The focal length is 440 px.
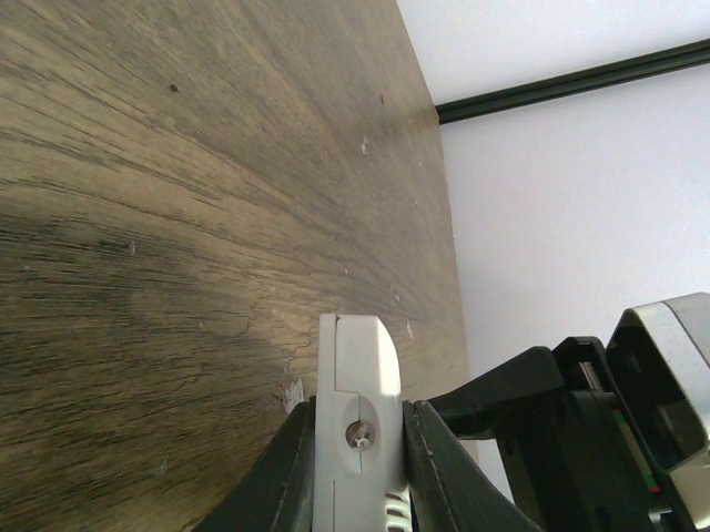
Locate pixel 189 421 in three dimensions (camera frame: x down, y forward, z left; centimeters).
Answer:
(3.8, 10.9, 4.3)

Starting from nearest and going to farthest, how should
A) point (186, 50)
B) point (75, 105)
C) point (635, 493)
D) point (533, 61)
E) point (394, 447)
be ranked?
point (394, 447), point (75, 105), point (186, 50), point (635, 493), point (533, 61)

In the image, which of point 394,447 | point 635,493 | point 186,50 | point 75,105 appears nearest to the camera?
point 394,447

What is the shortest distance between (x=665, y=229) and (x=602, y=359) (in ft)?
2.188

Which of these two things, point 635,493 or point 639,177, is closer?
point 635,493

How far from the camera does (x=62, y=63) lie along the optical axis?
0.088m

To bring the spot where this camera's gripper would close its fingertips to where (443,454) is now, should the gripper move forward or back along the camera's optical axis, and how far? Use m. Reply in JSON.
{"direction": "back", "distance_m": 0.029}

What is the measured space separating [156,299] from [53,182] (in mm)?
34

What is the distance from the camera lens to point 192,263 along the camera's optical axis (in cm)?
11.8

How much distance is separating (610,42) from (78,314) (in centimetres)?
86.0

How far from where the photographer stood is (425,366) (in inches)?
15.57

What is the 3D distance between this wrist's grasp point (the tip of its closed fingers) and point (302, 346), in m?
0.081

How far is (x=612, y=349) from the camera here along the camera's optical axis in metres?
0.163

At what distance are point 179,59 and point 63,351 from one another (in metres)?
0.087

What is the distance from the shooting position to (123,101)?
10.2 centimetres

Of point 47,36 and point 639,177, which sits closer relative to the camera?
point 47,36

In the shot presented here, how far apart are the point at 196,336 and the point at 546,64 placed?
81.6cm

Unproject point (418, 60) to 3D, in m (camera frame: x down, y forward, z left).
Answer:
(-0.337, 0.695, -0.095)

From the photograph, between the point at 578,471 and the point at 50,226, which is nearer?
the point at 50,226

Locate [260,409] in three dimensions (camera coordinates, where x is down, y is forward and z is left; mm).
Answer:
(45, 139, 32)

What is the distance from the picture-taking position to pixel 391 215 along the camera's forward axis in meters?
0.350

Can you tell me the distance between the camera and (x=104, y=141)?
96mm

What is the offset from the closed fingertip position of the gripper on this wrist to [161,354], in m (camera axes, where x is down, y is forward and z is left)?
(-0.015, 0.008, 0.048)

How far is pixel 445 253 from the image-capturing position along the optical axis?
64.7 cm

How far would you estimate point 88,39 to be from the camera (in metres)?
0.095

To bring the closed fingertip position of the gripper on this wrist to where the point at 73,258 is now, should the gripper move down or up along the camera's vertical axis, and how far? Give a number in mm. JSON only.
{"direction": "up", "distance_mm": 37}
